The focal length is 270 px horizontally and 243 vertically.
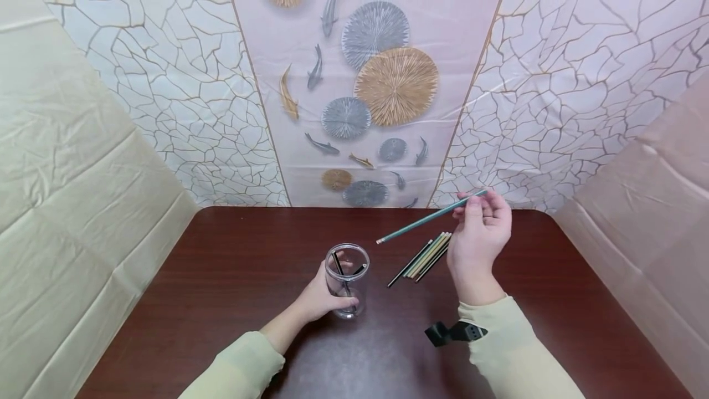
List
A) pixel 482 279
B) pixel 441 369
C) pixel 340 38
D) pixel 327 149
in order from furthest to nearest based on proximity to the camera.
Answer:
pixel 327 149, pixel 441 369, pixel 340 38, pixel 482 279

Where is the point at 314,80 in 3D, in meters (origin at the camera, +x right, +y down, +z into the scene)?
(-0.062, -0.235, 0.477)

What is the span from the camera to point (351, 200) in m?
0.75

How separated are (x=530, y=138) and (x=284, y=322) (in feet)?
2.05

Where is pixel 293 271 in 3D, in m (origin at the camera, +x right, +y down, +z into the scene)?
(-0.129, 0.191, 0.632)

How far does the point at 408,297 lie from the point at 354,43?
21.24 inches

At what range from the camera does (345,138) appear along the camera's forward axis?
576mm

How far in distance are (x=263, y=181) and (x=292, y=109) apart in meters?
0.25

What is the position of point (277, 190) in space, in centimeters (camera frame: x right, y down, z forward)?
(-19.2, -2.5, 72.3)

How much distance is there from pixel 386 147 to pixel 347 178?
139mm

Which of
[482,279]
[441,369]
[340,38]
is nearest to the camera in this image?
[482,279]

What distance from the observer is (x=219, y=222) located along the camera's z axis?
752 mm

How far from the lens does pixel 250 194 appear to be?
0.73m

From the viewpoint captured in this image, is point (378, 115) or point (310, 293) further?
point (378, 115)

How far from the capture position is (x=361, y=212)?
796 mm

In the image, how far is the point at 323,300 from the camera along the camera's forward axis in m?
0.45

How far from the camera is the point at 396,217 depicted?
77.1 centimetres

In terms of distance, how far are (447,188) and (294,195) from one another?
41.6 centimetres

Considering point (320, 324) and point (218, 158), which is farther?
point (218, 158)

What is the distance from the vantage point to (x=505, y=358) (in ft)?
1.01

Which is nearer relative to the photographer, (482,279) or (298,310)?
(482,279)

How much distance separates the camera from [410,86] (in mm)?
487

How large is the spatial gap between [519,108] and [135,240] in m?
0.83
